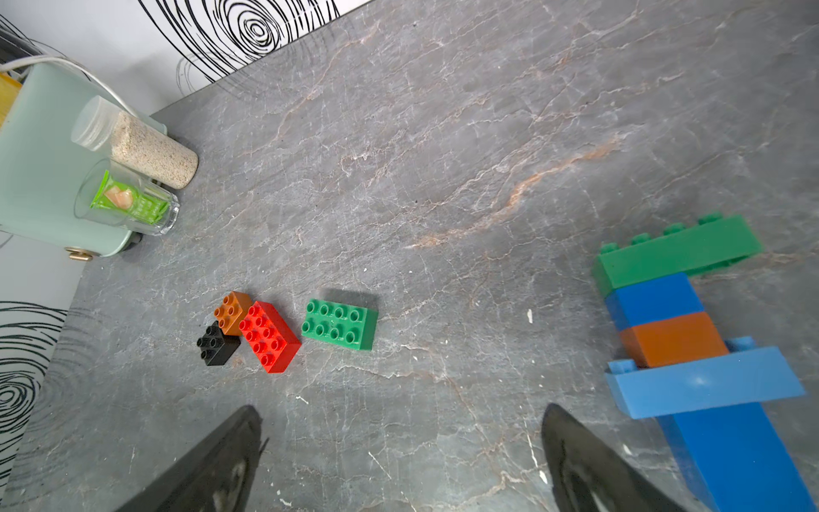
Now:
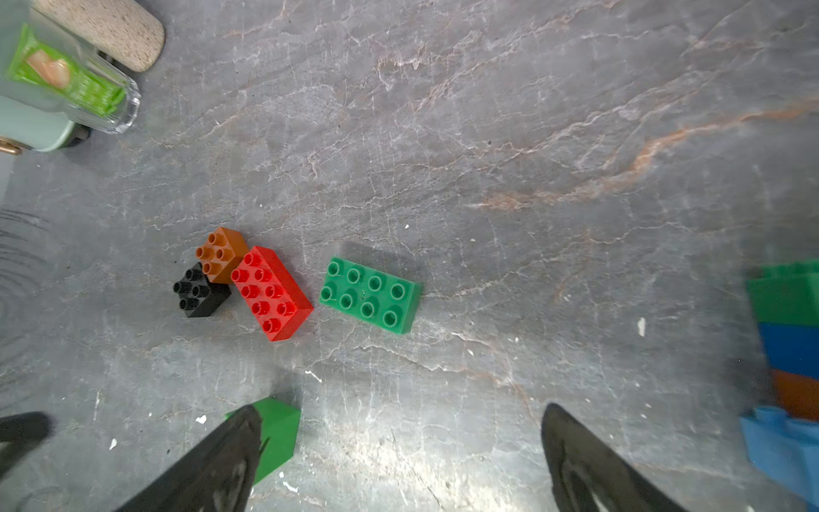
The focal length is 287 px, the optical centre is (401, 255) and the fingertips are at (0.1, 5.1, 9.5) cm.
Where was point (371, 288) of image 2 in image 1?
[336, 317]
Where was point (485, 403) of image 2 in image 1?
[429, 397]
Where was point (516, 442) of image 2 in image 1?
[453, 425]
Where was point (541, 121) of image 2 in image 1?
[448, 182]
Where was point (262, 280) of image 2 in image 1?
[260, 325]
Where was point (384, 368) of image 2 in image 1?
[354, 382]
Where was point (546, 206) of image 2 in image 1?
[456, 239]
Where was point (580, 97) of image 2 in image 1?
[471, 163]
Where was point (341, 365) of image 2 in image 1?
[322, 386]
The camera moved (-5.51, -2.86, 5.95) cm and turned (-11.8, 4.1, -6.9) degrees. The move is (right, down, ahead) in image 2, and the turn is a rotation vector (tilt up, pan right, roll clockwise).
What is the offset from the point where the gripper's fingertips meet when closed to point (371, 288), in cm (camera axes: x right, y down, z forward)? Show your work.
In image 1: (336, 317)
Lens distortion: small
With the camera's turn undone = (336, 317) rotated by (11.8, -4.1, 6.9) degrees = (312, 248)
Disparity in x = 312 - 371 = -59 px
Pixels from centre = 312 - 401 = -89 px
Depth = (focal length * move right - pixels from centre * move ahead) / disparity = (287 * (-5.51) - (-89) * 5.95) / (-59) = (-1581.37 - (-529.55)) / (-59) = -1051.82 / (-59) = 17.8 cm
Right of the camera ~ -1.8 cm
Down from the camera ~ 1.9 cm
From the fingertips = (right, down, depth) - fingertips = (-1.8, 1.9, 17.8) - (0.1, 5.1, 9.5) = (-1.9, -3.2, 8.3) cm
Is that point where the fingertips would close? no
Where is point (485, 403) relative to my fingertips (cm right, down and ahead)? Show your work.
In image 1: (429, 397)
Lens distortion: small
With the camera's turn undone = (429, 397) rotated by (11.8, -4.1, 6.9) degrees = (395, 330)
Disparity in x = 395 - 485 = -90 px
Pixels from centre = 395 - 401 = -6 px
Depth = (focal length * move right - pixels from centre * move ahead) / disparity = (287 * (-5.51) - (-6) * 5.95) / (-90) = (-1581.37 - (-35.7)) / (-90) = -1545.67 / (-90) = 17.2 cm
Right of the camera ~ 5.1 cm
Down from the camera ~ 8.3 cm
From the fingertips = (right, down, depth) - fingertips = (5.1, 8.3, 17.2) - (0.1, 5.1, 9.5) = (5.0, 3.2, 7.7) cm
Is that point where the fingertips would close? no
